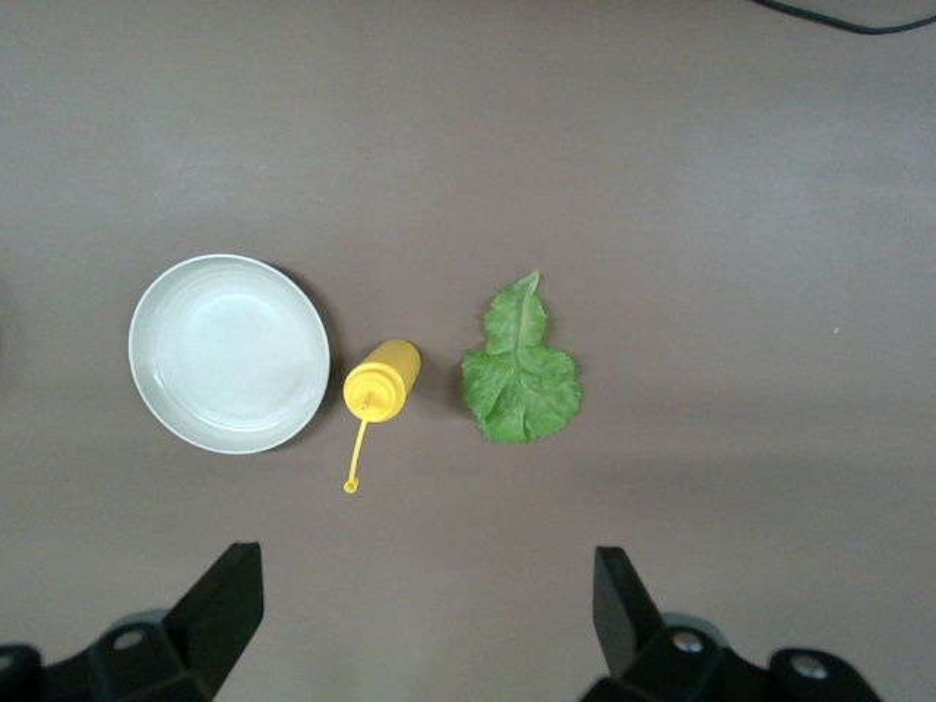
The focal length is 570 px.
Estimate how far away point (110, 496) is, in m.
0.605
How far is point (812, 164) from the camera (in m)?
0.531
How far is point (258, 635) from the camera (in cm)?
63.0
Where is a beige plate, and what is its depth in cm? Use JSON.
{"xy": [228, 353], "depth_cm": 57.1}
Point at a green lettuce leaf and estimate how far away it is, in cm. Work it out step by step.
Location: (521, 373)
Opposite edges: (489, 307), (541, 436)
Span in pixels = sqrt((541 - 489)^2 + (436 - 307)^2) = 139 px
True span ≈ 14.0 cm
Depth = focal length * true span / span in pixels = 570 * 14.0 / 139 = 57.4 cm
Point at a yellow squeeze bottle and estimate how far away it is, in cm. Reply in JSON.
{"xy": [383, 380], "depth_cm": 42.3}
